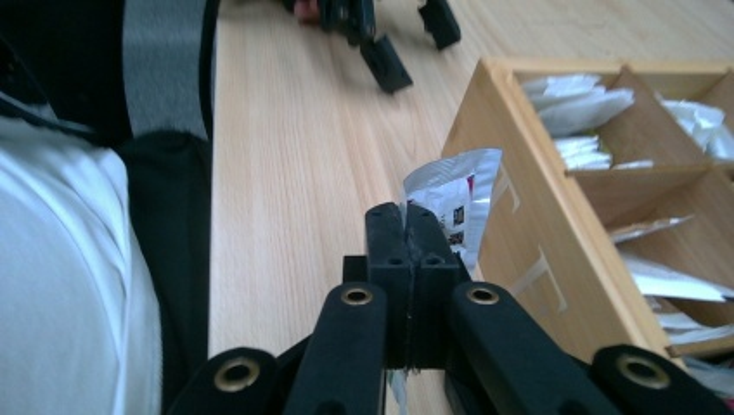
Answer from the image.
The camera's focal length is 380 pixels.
Operator: Check whether point 64,78 lies at a greater depth than point 314,298. True or false?
Robot: True.
Operator: Check whether point 172,23 lies at a greater depth than point 56,30. True or false?
Robot: True.
Operator: Check whether point 450,42 lies at a greater depth than point 470,130. True or false?
Robot: True.
Operator: What distance is point 419,114 from the camera at, in millimeters? Answer in a sentence.
Robot: It's 272 millimeters away.
Operator: How far from point 172,23 is point 450,42, in millimeters? Tell me briefly.
Robot: Roughly 1314 millimeters in a straight line.
Operator: What is the Euclidean distance between point 56,30 and point 314,298, in millimeters? Tell me briefly.
Robot: Around 322 millimeters, point to point.
